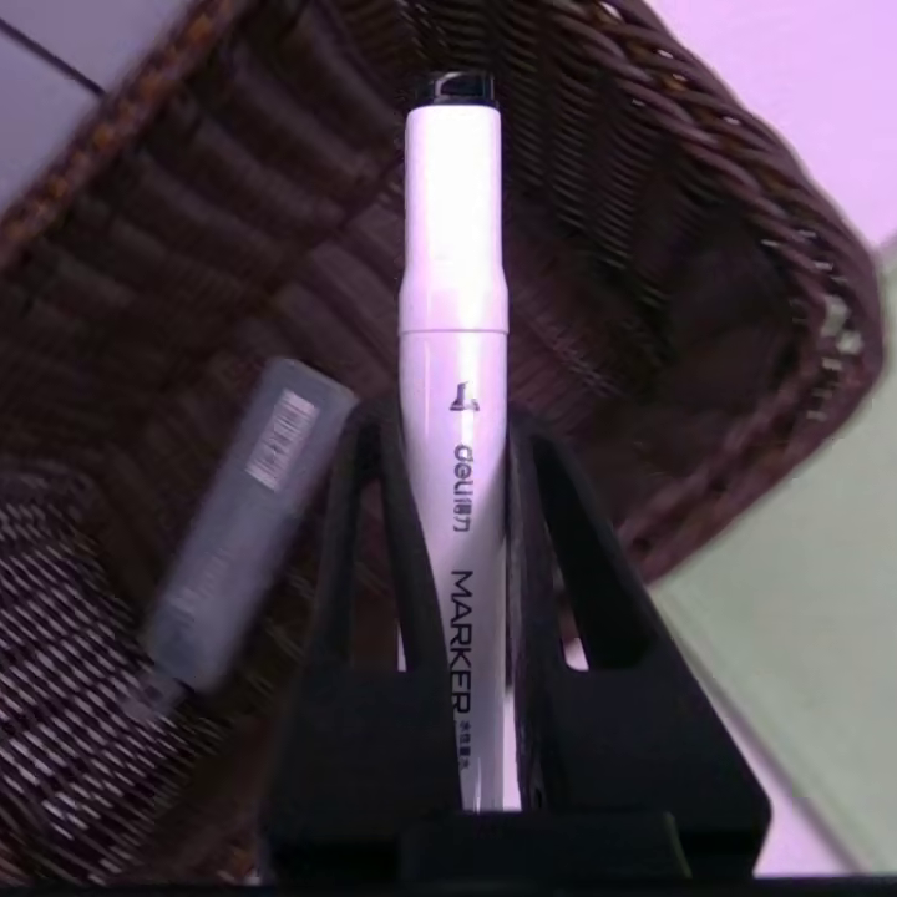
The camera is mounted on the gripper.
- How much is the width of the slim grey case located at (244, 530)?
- approx. 3.7cm
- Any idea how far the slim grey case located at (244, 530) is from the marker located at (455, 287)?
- approx. 19.3cm
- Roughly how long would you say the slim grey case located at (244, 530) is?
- approx. 14.8cm
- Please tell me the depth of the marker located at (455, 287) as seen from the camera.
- approx. 11.8cm
